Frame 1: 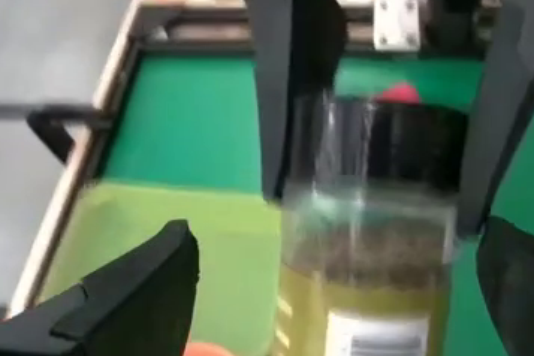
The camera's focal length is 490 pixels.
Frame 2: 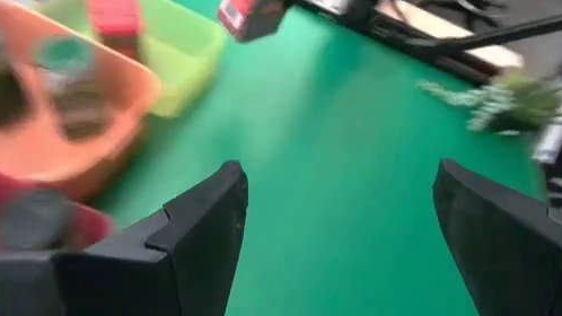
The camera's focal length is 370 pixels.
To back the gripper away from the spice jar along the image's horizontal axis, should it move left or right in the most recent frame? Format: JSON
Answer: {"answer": "right"}
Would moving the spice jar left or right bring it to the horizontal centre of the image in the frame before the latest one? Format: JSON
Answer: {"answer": "left"}
